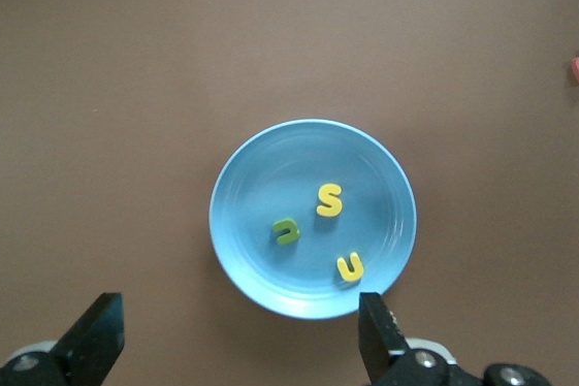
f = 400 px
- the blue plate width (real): 0.195 m
